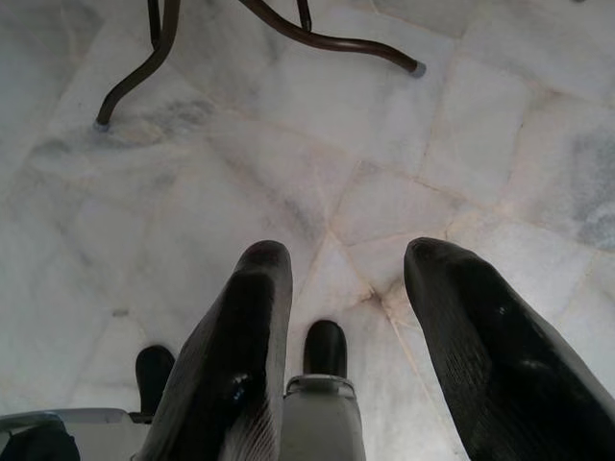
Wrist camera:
<question>Estimate how far from the lens the point at (311, 219) is.</question>
<answer>69.6 cm.</answer>
<question>From where this photo was taken, how far away is the floor at (288, 164)?</question>
<answer>72.1 cm.</answer>
<question>what is distance of the point at (60, 109) to the camera</question>
<answer>82.4 cm.</answer>
<question>What is the distance between the camera and the point at (116, 120)?</question>
<answer>78.9 cm.</answer>
<question>how far away is the point at (183, 274) from the camera in this shot</question>
<answer>70.0 cm.</answer>
<question>What distance separates the point at (183, 274) from the floor at (288, 164)?</question>
<answer>27.7 cm.</answer>
<question>In this photo, does the point at (86, 209) lie less than 30 cm from the point the shot was taken from?</question>
<answer>No.</answer>
<question>depth from camera for the point at (521, 126)</question>
<answer>69.5 cm.</answer>
